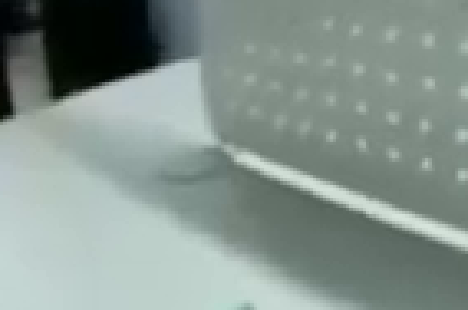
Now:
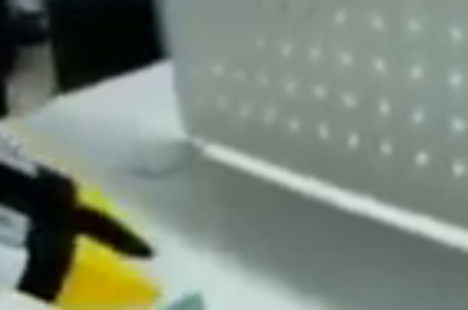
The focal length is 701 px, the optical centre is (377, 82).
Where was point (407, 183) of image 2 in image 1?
[445, 198]
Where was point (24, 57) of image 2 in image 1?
[13, 45]
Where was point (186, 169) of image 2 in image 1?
[218, 177]
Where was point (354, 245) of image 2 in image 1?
[393, 257]
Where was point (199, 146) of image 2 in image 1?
[230, 154]
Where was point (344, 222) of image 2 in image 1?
[380, 234]
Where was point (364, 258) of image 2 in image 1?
[404, 271]
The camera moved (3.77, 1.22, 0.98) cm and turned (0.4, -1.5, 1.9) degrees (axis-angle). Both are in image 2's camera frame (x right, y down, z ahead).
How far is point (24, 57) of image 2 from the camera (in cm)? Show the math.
Same point in image 1: (13, 45)
Lens distortion: too large to triangulate
Estimated depth ≈ 367.9 cm
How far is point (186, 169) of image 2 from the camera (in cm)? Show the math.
Same point in image 1: (218, 177)
Lens distortion: too large to triangulate
Estimated depth ≈ 51.3 cm
